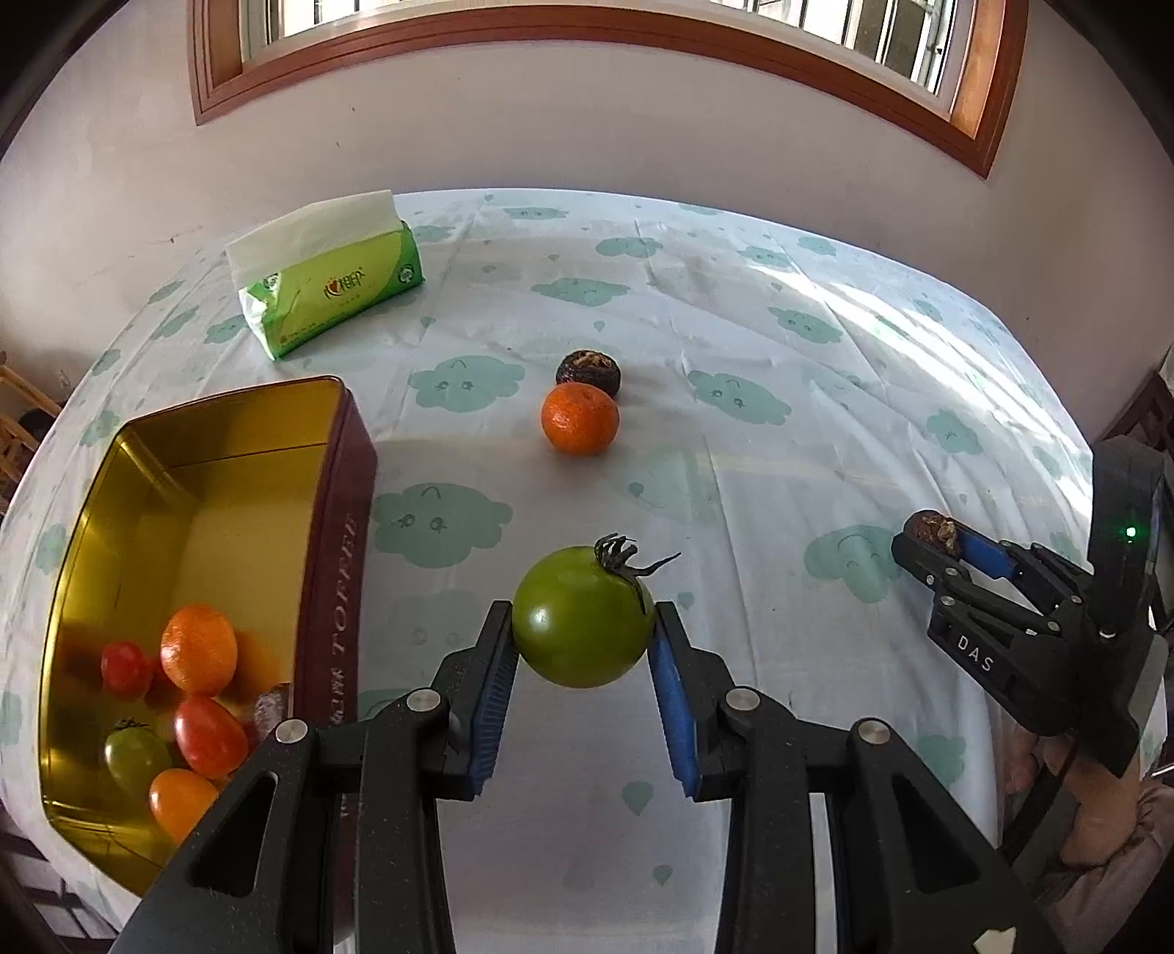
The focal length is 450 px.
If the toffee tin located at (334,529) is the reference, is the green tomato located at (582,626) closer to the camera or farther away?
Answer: Closer.
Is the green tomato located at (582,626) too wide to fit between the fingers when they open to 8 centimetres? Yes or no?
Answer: No.
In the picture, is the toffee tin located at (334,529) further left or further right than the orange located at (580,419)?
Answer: Left.
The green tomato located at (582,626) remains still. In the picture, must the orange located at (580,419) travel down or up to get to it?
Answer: Down.
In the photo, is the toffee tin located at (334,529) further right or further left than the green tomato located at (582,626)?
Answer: Left.
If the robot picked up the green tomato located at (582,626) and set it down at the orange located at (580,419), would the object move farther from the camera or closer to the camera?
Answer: Farther.
